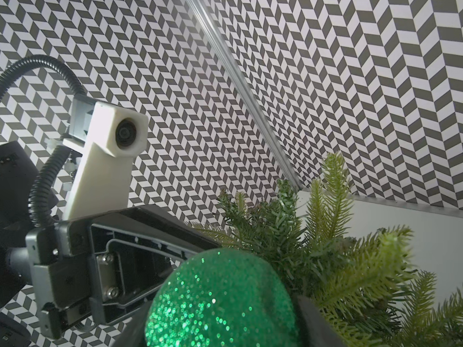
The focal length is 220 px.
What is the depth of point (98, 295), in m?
0.146
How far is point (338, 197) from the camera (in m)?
0.185
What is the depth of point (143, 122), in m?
0.168
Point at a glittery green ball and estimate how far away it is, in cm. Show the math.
Location: (221, 328)
Edge pixels: (149, 312), (294, 312)
Apparent span = 294 - 149 = 145 px
Actual span ~ 4.8 cm
Depth = focal length * actual span / apparent span = 220 * 4.8 / 145 = 7.3 cm
